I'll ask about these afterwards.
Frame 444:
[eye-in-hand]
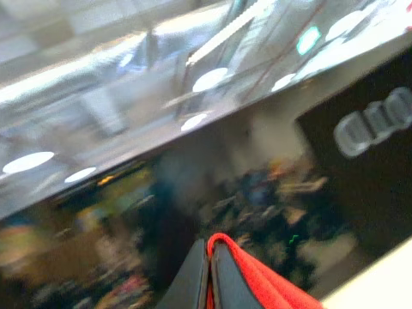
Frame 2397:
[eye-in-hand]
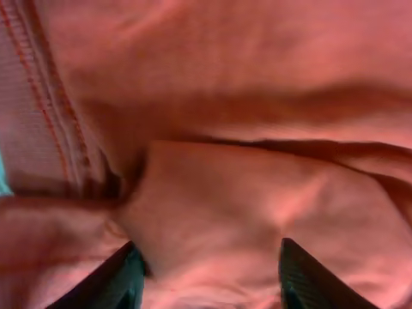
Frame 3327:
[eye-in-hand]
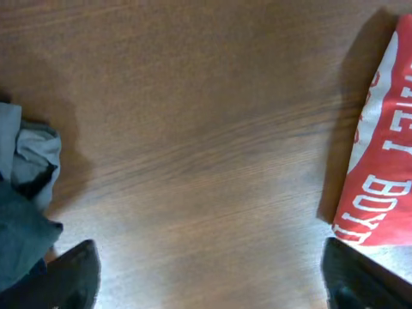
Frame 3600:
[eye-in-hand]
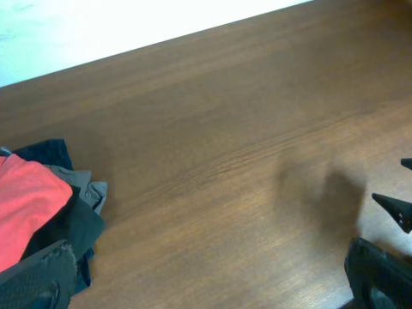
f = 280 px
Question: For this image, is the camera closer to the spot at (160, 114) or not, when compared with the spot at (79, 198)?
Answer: No

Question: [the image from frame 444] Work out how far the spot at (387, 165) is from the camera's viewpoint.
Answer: I'd say 62.3 centimetres.

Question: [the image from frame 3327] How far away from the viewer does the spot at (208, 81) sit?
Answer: 27.1 centimetres, roughly.

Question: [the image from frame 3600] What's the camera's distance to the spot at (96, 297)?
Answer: Maybe 47.8 centimetres.

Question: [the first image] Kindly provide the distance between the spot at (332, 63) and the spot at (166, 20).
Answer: Estimated: 39.8 centimetres.

